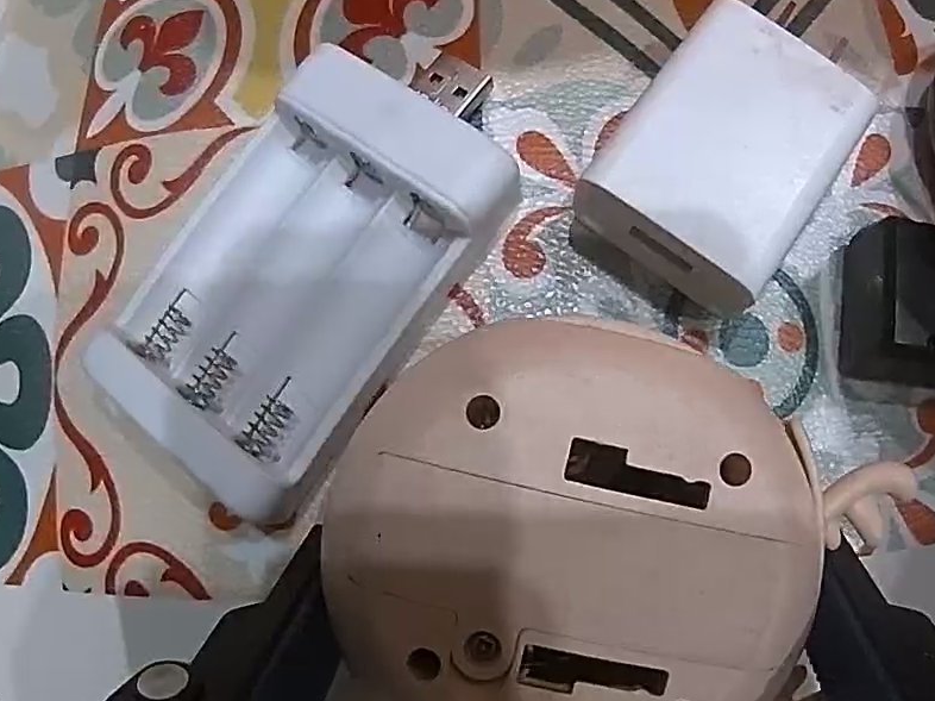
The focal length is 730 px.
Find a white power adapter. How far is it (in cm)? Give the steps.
Location: (704, 187)
Endpoints: (641, 98), (811, 214)
Size in pixels = √((811 − 641)² + (214 − 98)²) = 206 px
True size ≈ 3.4 cm
Distance = focal length × true size / size in pixels = 730 × 3.4 / 206 = 12.0 cm
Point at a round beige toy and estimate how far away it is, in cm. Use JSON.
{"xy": [572, 520], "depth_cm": 9.0}
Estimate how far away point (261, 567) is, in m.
0.120
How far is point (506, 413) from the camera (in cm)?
9.3
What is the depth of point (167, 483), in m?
0.121
